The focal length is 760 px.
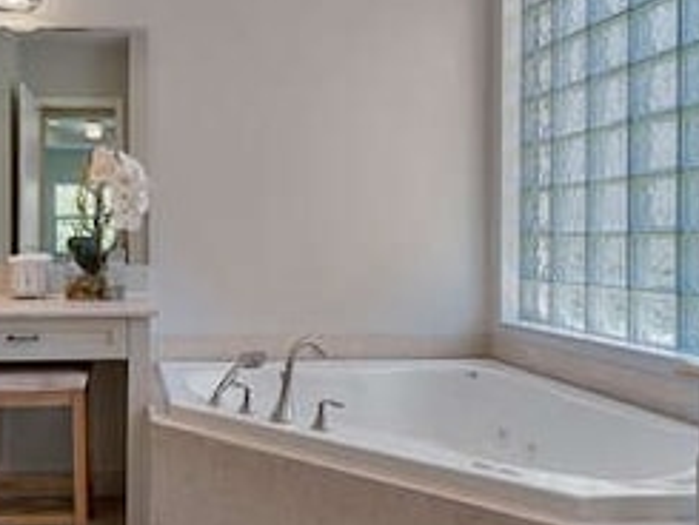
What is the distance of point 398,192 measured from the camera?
3234mm

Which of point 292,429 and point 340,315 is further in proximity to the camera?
point 340,315

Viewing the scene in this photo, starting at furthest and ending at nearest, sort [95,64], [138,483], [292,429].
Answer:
1. [95,64]
2. [138,483]
3. [292,429]

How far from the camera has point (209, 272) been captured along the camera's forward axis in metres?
3.00

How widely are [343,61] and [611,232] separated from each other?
1.15m

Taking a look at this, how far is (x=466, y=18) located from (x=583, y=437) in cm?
169

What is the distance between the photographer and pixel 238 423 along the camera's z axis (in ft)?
6.95

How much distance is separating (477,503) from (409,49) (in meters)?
2.03

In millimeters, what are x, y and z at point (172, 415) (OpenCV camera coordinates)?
(-542, 463, 2255)

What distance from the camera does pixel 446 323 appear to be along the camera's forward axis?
3309 mm

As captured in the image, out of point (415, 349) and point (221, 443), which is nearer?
point (221, 443)

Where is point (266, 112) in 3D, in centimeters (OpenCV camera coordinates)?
(-35, -60, 306)

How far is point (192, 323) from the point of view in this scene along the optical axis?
2981mm

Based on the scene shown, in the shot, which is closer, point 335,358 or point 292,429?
point 292,429

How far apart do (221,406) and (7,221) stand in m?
1.17

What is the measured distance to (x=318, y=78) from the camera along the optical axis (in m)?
3.12

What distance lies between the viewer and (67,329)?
234 centimetres

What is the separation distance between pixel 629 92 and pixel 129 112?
1.70m

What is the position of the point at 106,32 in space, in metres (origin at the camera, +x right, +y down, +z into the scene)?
(-0.95, -0.90, 2.84)

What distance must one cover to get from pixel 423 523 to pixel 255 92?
1.85 meters

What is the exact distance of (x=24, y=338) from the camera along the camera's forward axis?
2297 millimetres

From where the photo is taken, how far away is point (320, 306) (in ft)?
10.3

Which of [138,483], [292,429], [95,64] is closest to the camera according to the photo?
[292,429]
